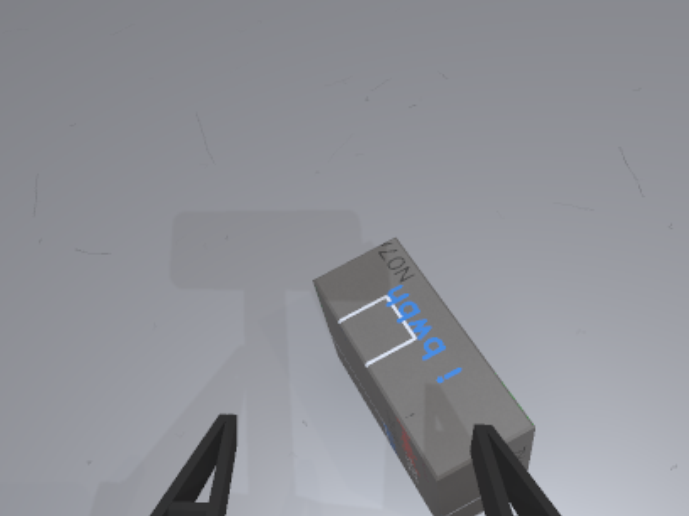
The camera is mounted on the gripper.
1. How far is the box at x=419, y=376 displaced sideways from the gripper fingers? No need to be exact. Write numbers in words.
right: twenty millimetres
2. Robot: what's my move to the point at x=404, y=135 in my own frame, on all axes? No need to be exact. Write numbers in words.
right: twenty-seven millimetres, up: eight millimetres and forward: one hundred ninety-five millimetres
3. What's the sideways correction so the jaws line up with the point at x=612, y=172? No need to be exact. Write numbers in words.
right: one hundred three millimetres
